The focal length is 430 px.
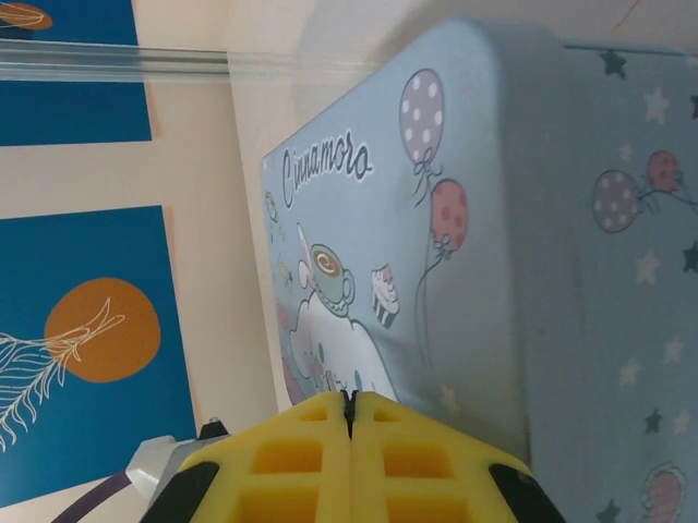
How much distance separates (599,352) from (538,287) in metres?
0.02

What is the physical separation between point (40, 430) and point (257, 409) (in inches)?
12.65

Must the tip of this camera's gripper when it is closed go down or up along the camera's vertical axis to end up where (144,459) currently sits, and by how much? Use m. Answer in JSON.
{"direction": "down", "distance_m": 0.044}

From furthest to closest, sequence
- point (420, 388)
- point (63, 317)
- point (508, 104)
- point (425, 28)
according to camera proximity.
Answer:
point (63, 317), point (425, 28), point (420, 388), point (508, 104)

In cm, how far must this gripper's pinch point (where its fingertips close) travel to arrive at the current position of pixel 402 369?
1.8

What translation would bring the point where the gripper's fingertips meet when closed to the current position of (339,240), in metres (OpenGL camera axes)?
(-0.004, 0.040, -0.038)

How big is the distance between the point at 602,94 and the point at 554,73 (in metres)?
0.01

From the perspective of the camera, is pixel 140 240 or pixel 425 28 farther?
pixel 140 240

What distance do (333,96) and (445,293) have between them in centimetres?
25.5

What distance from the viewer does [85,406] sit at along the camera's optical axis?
0.65m

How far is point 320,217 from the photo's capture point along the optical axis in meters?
0.15

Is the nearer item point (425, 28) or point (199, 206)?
point (425, 28)

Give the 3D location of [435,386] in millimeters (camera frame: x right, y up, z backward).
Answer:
(19, -27, -92)

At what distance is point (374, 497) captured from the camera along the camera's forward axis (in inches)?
2.23

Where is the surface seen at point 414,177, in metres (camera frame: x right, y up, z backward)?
(0.014, 0.018, -0.091)

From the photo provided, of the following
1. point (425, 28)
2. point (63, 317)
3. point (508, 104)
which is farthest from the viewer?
point (63, 317)

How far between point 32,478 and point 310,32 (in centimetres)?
72.6

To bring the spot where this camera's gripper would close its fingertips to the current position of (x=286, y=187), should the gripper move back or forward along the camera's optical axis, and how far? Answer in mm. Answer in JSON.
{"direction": "forward", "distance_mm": 82}

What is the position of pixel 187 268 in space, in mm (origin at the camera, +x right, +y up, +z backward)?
(-267, -12, -714)

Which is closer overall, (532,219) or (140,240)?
(532,219)

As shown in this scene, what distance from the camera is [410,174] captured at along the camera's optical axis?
0.303ft

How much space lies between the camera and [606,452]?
0.260ft

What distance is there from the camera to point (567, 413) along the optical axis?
0.07 meters

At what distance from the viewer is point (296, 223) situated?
0.17 m

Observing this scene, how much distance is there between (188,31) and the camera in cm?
64.1

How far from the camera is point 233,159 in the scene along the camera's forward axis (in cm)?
74.6
